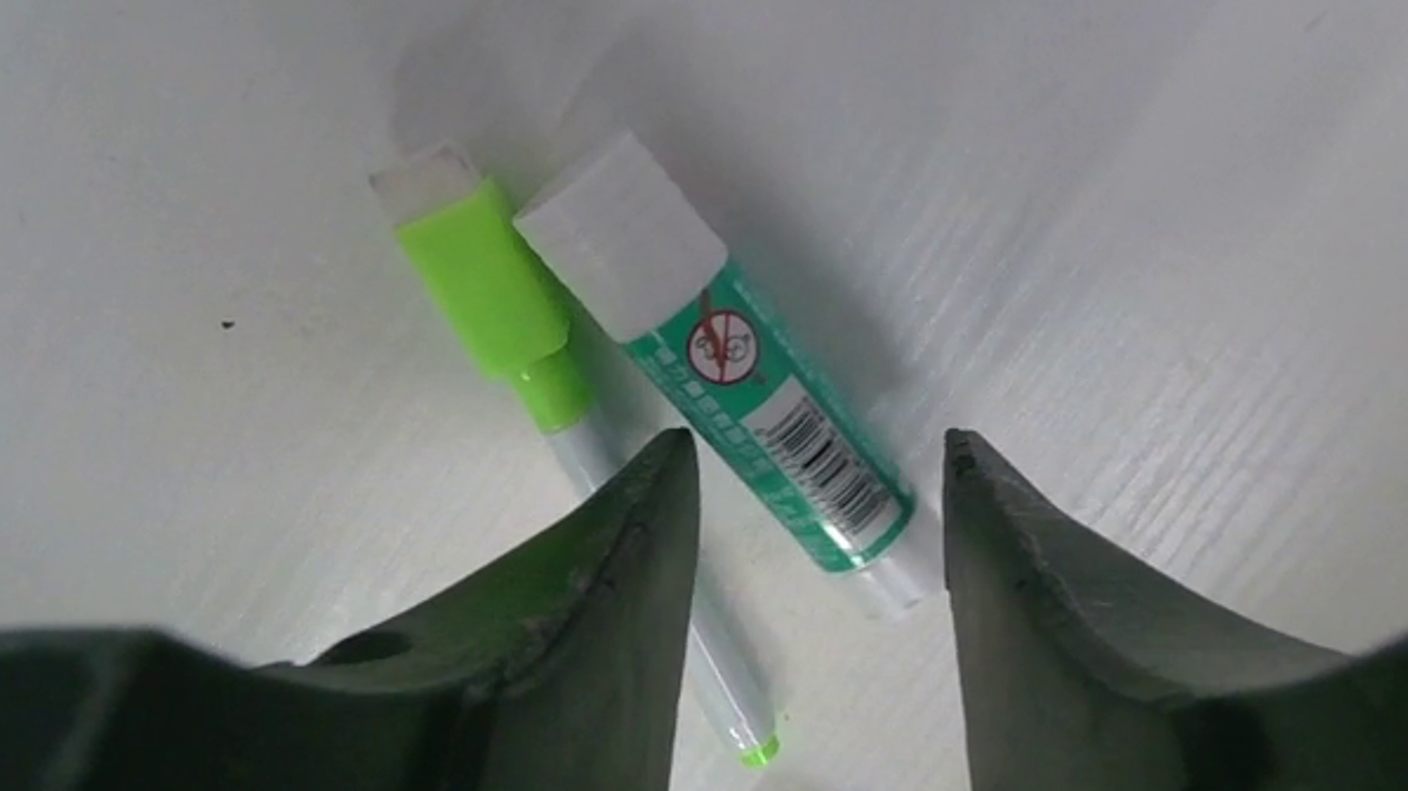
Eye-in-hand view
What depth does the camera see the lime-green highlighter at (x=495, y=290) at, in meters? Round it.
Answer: approximately 0.13m
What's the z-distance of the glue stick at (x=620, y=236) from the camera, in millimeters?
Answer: approximately 131mm
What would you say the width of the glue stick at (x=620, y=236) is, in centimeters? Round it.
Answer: approximately 2cm
